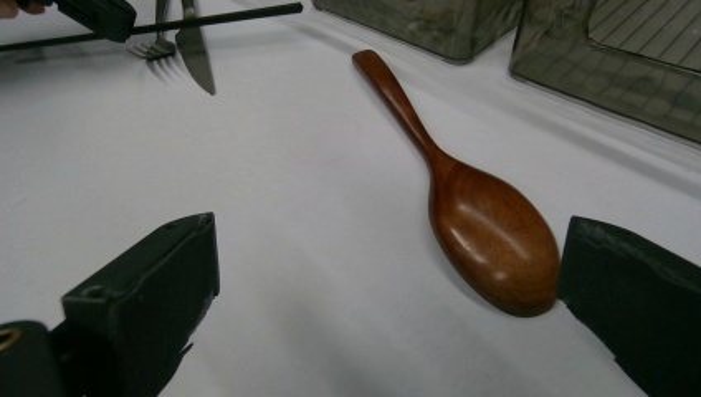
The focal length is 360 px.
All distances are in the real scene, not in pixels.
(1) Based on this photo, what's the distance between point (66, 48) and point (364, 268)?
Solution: It's about 0.33 m.
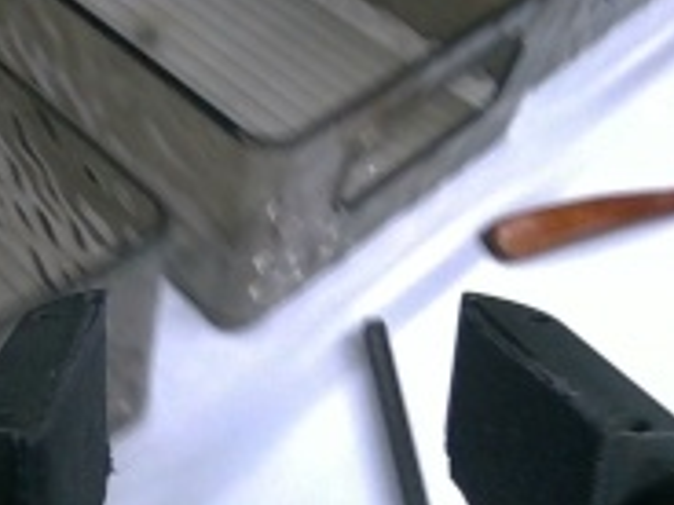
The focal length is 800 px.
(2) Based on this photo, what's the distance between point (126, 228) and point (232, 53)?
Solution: It's about 0.17 m.
